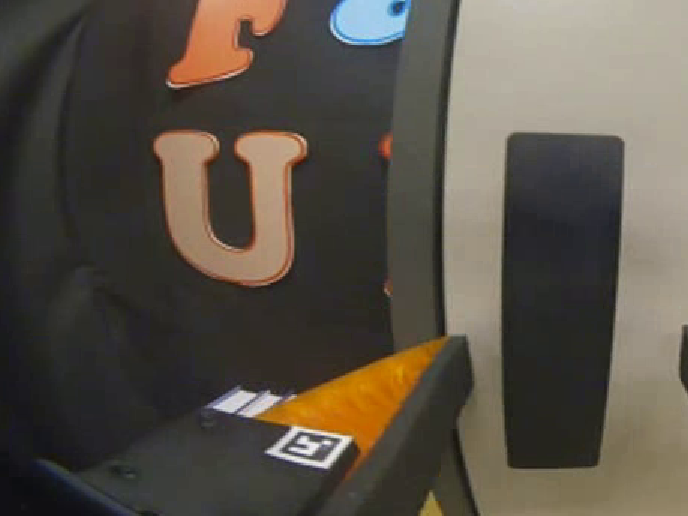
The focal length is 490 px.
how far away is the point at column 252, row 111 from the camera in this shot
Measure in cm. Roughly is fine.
95 cm
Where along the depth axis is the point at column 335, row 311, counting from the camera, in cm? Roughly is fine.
92 cm
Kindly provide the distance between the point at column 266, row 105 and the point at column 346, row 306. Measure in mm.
460 mm
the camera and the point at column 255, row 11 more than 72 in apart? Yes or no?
No
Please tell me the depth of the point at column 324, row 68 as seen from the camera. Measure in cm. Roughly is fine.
88 cm
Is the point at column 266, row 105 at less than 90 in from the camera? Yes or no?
Yes
